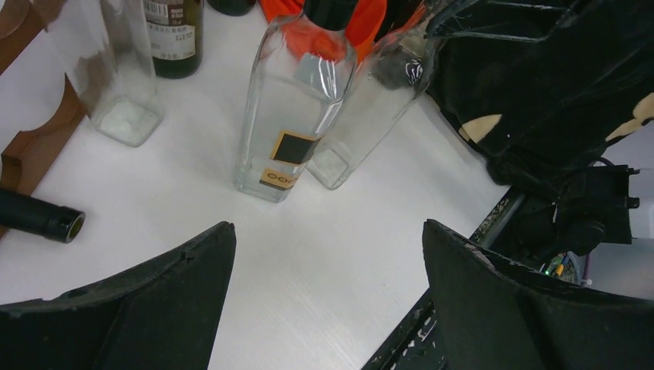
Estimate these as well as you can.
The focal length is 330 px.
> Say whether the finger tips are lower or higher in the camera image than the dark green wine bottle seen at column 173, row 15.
lower
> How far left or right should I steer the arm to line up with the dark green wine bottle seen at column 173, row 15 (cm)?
15.0 centimeters to the left
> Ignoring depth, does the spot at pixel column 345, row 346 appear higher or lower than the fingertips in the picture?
lower
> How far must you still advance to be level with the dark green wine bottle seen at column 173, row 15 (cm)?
25.3 centimeters
